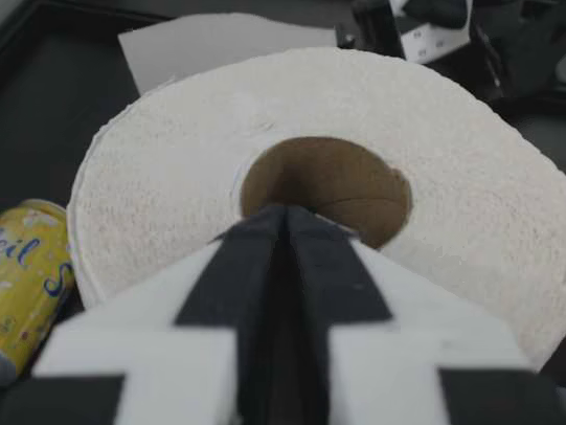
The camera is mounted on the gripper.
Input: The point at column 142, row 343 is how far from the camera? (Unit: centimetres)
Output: Maybe 6.8 cm.
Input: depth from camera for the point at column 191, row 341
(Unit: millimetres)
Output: 69 mm, roughly.
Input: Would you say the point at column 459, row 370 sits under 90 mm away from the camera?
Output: Yes.
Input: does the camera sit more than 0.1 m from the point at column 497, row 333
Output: No.
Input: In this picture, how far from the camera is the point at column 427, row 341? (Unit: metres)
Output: Depth: 0.068 m.
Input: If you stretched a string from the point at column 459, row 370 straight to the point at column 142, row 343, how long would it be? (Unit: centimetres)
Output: I get 3.2 cm.
